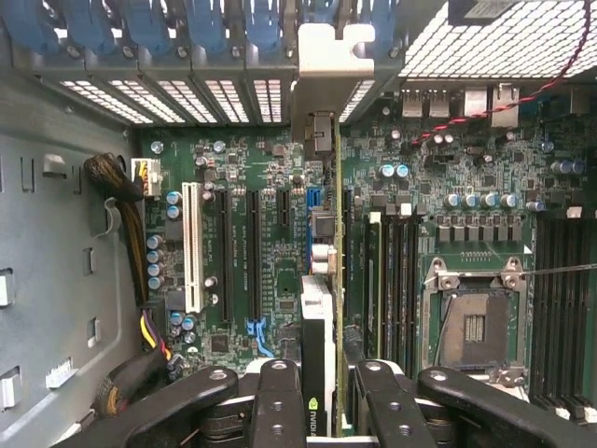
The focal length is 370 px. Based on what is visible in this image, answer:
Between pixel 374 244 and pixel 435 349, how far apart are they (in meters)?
0.10

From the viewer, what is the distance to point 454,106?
0.24 meters

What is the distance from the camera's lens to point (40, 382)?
0.507 feet

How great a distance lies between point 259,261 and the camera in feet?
0.83

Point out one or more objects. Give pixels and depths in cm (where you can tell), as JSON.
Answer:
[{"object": "motherboard", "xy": [261, 187], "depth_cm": 25.3}, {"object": "gpu", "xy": [320, 298]}]

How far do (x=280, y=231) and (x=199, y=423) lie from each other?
17.0 centimetres

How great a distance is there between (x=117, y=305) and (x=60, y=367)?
0.06 meters

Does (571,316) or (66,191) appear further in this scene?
(571,316)

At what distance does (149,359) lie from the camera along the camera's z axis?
200 mm

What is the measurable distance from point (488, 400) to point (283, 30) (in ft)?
0.45

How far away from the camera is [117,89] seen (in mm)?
163

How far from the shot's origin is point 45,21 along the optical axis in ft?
0.42

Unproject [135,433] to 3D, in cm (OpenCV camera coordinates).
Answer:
(-3.4, 4.2, 7.5)

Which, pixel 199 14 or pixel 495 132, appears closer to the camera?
pixel 199 14

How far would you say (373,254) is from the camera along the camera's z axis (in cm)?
23.8

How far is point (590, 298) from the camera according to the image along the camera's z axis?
0.27 meters

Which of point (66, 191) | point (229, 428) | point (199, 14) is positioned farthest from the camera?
point (66, 191)

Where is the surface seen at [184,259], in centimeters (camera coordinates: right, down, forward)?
(-7.5, 2.0, 24.2)
